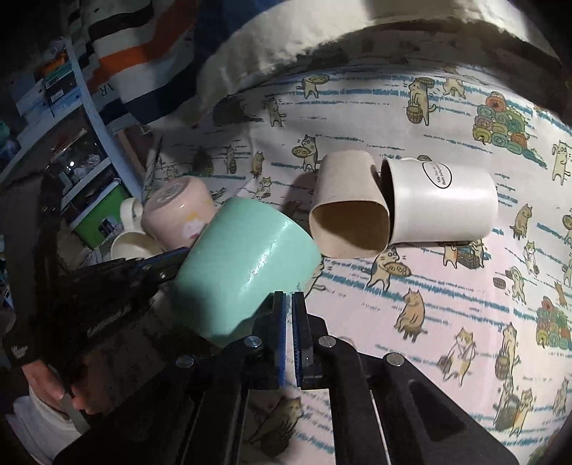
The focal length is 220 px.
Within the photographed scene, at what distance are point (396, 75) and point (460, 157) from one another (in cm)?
11.2

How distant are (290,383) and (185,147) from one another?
473 mm

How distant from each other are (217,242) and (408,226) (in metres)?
0.142

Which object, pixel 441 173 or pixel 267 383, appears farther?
pixel 441 173

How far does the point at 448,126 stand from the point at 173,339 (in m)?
0.360

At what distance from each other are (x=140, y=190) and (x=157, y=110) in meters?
1.109

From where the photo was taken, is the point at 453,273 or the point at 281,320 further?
the point at 453,273

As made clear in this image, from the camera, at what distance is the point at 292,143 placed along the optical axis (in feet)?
0.938

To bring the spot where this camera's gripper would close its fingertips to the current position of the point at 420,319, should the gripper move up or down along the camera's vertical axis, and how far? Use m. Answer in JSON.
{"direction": "down", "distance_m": 0.026}

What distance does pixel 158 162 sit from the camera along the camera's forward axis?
427 millimetres

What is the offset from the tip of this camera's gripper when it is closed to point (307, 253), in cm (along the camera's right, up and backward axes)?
(1.3, 2.9, -1.4)

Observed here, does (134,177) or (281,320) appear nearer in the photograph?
(281,320)

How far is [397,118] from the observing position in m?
0.191

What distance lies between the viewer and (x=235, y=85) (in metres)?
0.169

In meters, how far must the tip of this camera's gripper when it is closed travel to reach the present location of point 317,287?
0.069

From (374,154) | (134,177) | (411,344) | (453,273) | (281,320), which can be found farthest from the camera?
(134,177)

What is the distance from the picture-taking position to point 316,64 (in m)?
0.264

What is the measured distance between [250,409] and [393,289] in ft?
0.494

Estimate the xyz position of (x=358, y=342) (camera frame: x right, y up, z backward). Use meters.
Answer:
(0.055, -0.076, -0.147)

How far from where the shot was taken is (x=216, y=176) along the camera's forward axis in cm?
39.5

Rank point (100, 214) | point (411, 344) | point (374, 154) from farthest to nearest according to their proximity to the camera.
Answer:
point (100, 214)
point (374, 154)
point (411, 344)

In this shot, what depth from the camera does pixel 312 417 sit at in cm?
11.5

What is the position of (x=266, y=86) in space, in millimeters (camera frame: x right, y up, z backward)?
(-28, 216, -252)

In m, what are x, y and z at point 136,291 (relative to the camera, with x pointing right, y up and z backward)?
(-0.089, -0.030, -0.105)

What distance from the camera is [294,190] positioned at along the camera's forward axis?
30.4cm

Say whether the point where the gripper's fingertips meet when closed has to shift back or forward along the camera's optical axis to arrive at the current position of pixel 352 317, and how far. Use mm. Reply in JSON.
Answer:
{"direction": "forward", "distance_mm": 34}

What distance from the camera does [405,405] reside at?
4.4cm
